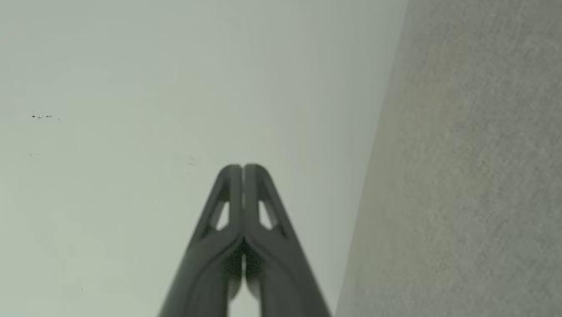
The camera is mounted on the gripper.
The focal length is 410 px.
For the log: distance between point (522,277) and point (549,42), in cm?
10.8 centimeters

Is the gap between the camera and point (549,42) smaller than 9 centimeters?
No

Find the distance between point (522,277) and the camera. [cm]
20.4 centimeters

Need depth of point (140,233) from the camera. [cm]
73.5 centimeters

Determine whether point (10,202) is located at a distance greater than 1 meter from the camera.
No

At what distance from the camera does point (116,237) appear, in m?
0.733 meters

